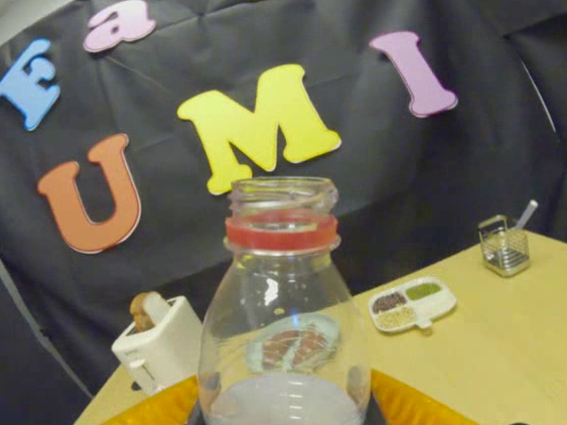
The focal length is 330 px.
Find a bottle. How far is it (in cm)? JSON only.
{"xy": [282, 348], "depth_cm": 9.1}
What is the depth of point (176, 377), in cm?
53.9
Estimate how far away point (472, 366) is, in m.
0.374
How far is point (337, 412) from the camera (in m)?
0.092
